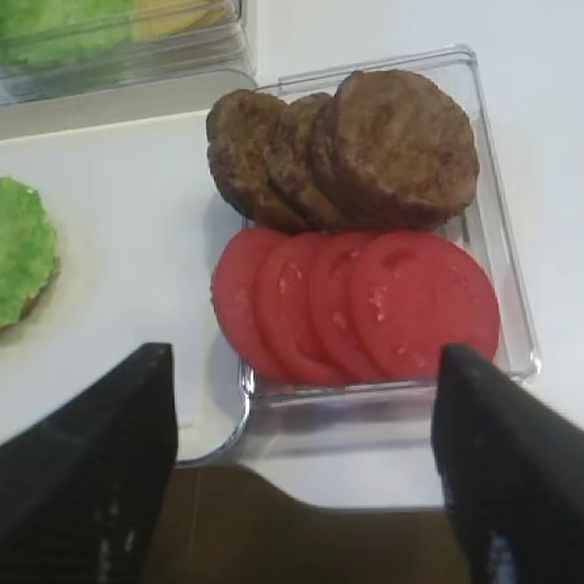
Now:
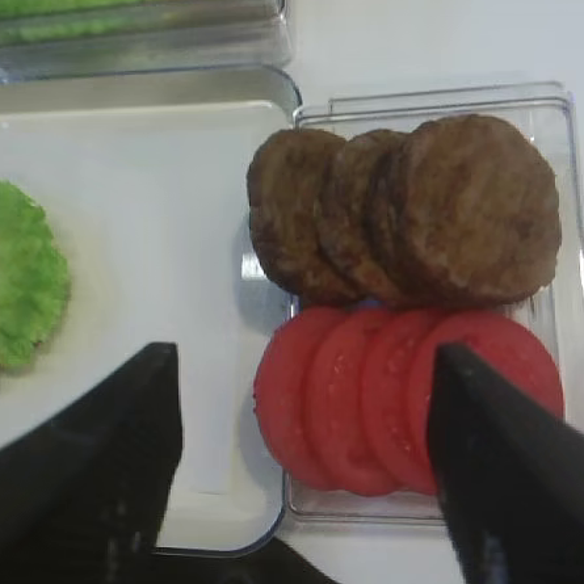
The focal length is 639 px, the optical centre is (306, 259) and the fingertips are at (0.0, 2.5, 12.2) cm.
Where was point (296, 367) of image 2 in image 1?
[249, 269]
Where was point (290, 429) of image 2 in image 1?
[244, 319]
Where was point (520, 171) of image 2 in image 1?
[437, 112]
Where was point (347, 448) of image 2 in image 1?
[297, 337]
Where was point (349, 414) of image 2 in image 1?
[299, 309]
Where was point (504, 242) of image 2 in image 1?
[428, 166]
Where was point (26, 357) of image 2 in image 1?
[16, 317]
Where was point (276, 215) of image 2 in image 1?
[229, 145]
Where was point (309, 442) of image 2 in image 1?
[261, 331]
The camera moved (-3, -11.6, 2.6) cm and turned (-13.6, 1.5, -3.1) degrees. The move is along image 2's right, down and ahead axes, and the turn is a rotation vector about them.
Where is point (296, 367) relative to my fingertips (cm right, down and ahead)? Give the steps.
In image 1: (249, 269)
Lens distortion: small
Without the rotation = (249, 269) rotated by (13.6, -1.5, 3.1) degrees = (234, 111)
Shift in y = 111 - 367 = -256 px
Pixels from centre = 111 - 259 = -148 px
Depth = (focal length · move down - pixels from centre · move ahead) / shift = (639 · (-11.6) - (-148) · 2.6) / (-256) = (-7412.4 - (-384.8)) / (-256) = -7027.6 / (-256) = 27.5 cm
Right of the camera = (x - centre x) · depth / focal length = (296 - 306) · 27.5 / 639 = -0.4 cm
Down from the camera = (y - centre y) · depth / focal length = (367 - 259) · 27.5 / 639 = 4.6 cm
Offset = (right, down, depth) - fingertips = (-0.4, 4.6, 27.5) - (0.0, 2.5, 12.2) = (-0.4, 2.1, 15.3) cm
Between the fingers? no
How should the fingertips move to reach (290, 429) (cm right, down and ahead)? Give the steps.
In image 1: (244, 319)
Lens distortion: small
Without the rotation = (244, 319) rotated by (13.6, -1.5, 3.1) degrees = (227, 163)
Shift in y = 163 - 429 = -266 px
Pixels from centre = 163 - 259 = -96 px
Depth = (focal length · move down - pixels from centre · move ahead) / shift = (639 · (-11.6) - (-96) · 2.6) / (-266) = (-7412.4 - (-249.6)) / (-266) = -7162.8 / (-266) = 26.9 cm
Right of the camera = (x - centre x) · depth / focal length = (290 - 306) · 26.9 / 639 = -0.7 cm
Down from the camera = (y - centre y) · depth / focal length = (429 - 259) · 26.9 / 639 = 7.2 cm
Offset = (right, down, depth) - fingertips = (-0.7, 7.2, 26.9) - (0.0, 2.5, 12.2) = (-0.7, 4.7, 14.7) cm
Between the fingers? no
